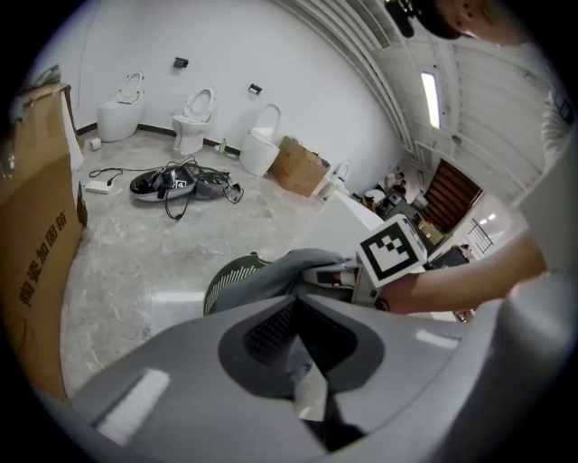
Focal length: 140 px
How far off is pixel (x=377, y=173) from whoever took this picture (metres)? Number only.

3.57

Depth to pixel (x=366, y=130), please. (Unit: metres) Number only.

2.41

Please verify whether the lens is less than 0.8 meters from pixel (x=200, y=291).

yes

Tell me if pixel (x=370, y=158) is farther away than pixel (x=169, y=280).

yes

dist pixel (x=164, y=202) to pixel (x=229, y=116) (metres)? Number only.

1.69

Is pixel (x=164, y=202) more in the foreground than pixel (x=229, y=116)?

yes

How much distance lies between pixel (x=377, y=173) and pixel (x=200, y=291), point to point (metres)? Number only.

4.73

